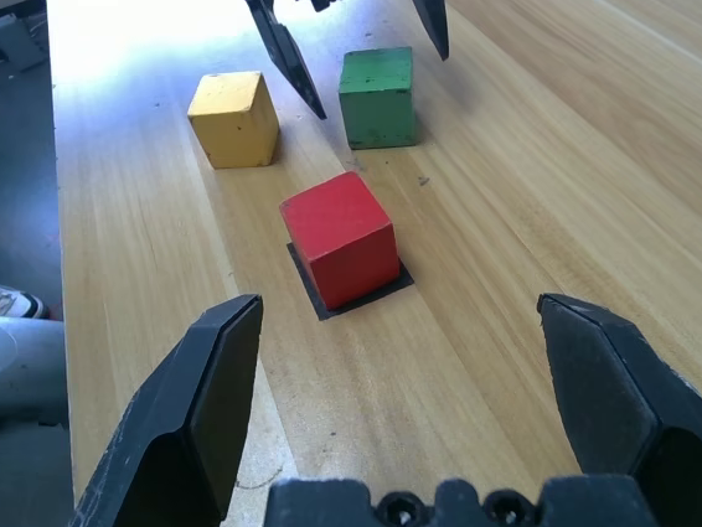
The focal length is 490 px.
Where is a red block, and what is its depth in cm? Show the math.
Location: (340, 231)
Opposite edges: (317, 184), (371, 291)
Apparent size = sqrt((371 - 317)**2 + (291 - 184)**2) = 120 px
True size ~ 5.5 cm
Depth = focal length * true size / apparent size = 490 * 5.5 / 120 = 22.5 cm
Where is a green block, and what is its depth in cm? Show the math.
Location: (376, 104)
Opposite edges: (375, 50), (379, 146)
Apparent size = sqrt((379 - 375)**2 + (146 - 50)**2) = 96 px
True size ~ 5.5 cm
Depth = focal length * true size / apparent size = 490 * 5.5 / 96 = 28.1 cm
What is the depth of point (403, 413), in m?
0.198
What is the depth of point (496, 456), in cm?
18.3
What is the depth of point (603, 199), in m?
0.246
